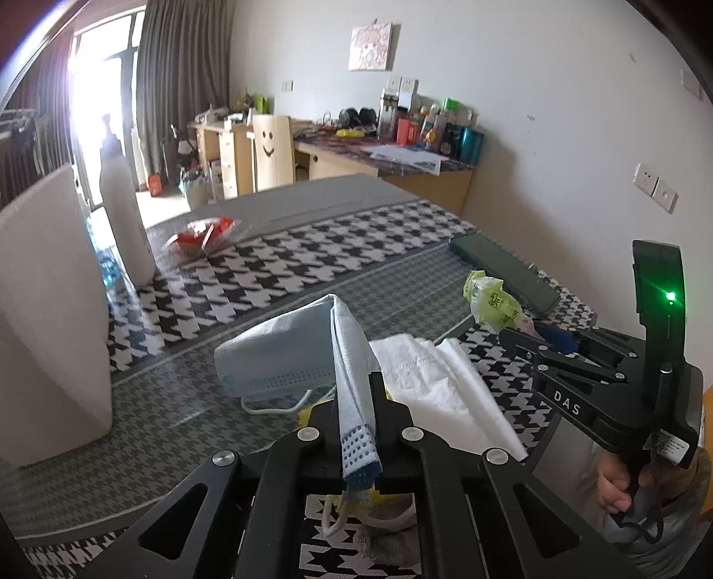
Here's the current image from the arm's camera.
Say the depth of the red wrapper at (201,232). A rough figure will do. 28 cm.
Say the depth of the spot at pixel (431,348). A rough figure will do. 20 cm.
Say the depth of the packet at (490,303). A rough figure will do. 20 cm.
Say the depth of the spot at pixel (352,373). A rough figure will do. 10 cm.
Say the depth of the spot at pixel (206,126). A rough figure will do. 160 cm.
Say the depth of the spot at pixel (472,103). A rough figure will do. 81 cm.
